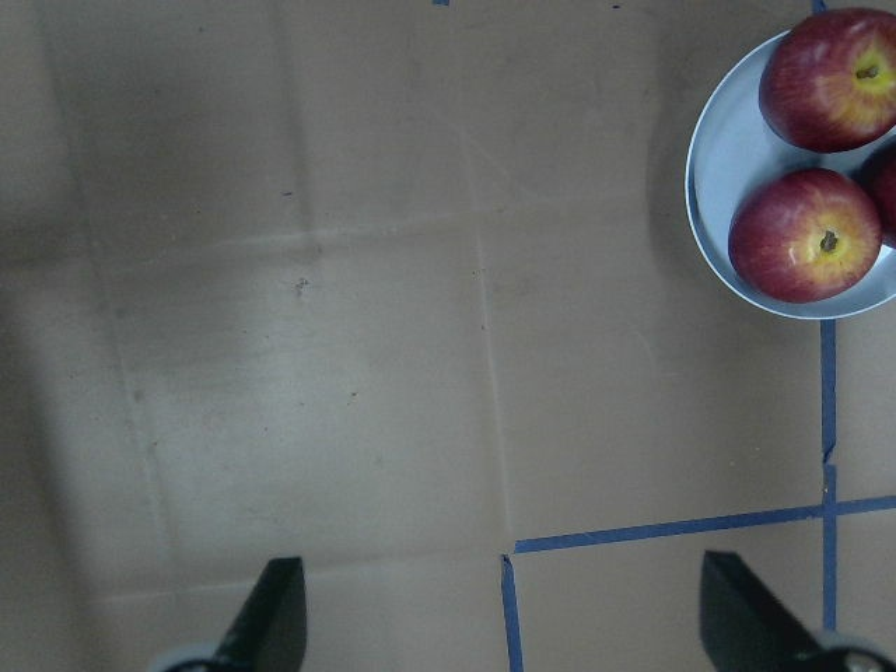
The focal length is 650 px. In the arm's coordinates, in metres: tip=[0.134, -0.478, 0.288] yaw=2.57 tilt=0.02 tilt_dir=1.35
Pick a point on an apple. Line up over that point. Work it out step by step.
Apple: at (804, 238)
Where the gripper would land: (469, 371)
Error right in the picture: about 0.188 m
Error up in the picture: about 0.084 m
Picture right, in the arm's axes = (cos(yaw), sin(yaw)) = (cos(2.57), sin(2.57)) = (-0.841, 0.541)
Picture up, in the arm's axes = (-sin(yaw), cos(yaw)) = (-0.541, -0.841)
Move = error right * picture right + error up * picture up = 0.188 * (-0.841, 0.541) + 0.084 * (-0.541, -0.841) = (-0.204, 0.031) m
Target = tip + move = (0.134, -0.478) + (-0.204, 0.031) = (-0.070, -0.447) m
Distance to move = sqrt((-0.204)^2 + 0.031^2) = 0.206 m
Already lined up (within 0.02 m)? 0.206 >= 0.02, so no
